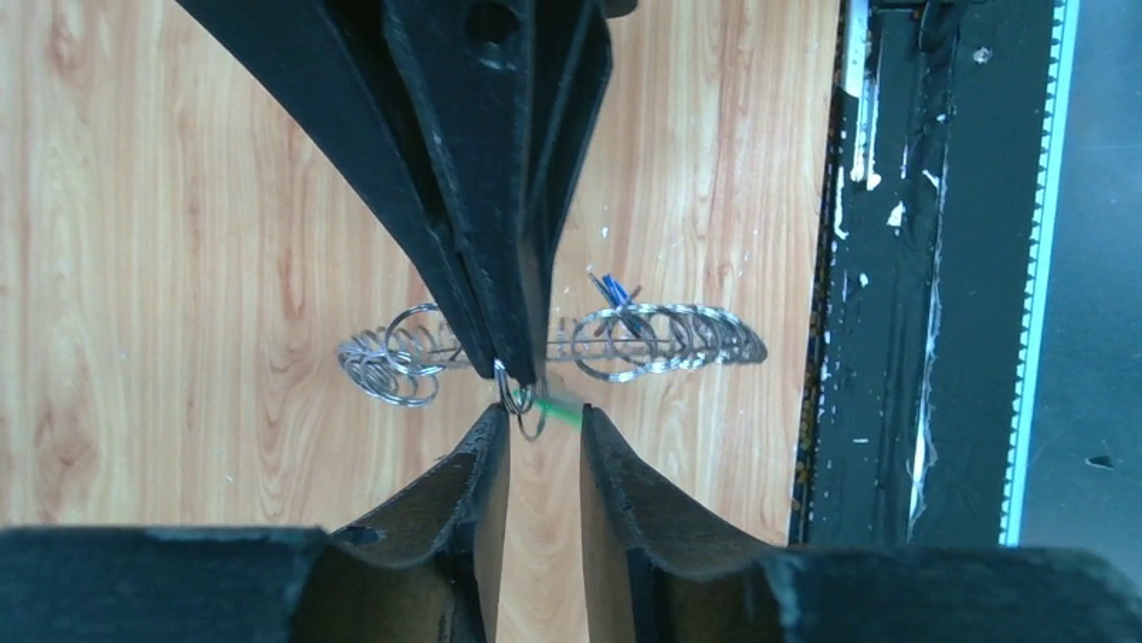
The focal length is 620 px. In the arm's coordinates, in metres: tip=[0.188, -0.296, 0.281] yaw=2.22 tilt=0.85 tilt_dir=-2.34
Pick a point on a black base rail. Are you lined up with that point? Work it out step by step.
Black base rail: at (918, 284)
Spot straight below the gripper: (612, 353)
Offset right in the image ≈ 0.193 m
Offset up in the image ≈ 0.048 m
Image right, in the arm's axes = (cos(yaw), sin(yaw)) = (cos(2.22), sin(2.22)) = (-0.605, 0.797)
Image up, in the arm's axes = (-sin(yaw), cos(yaw)) = (-0.797, -0.605)
Move = offset right * image right + offset up * image up = 0.193 * (-0.605, 0.797) + 0.048 * (-0.797, -0.605) = (-0.155, 0.125) m
Goal = tip + move = (0.188, -0.296) + (-0.155, 0.125) = (0.033, -0.171) m
Length of the move = sqrt((-0.155)^2 + 0.125^2) = 0.199 m
Lined up (within 0.02 m)? 0.199 >= 0.02, so no
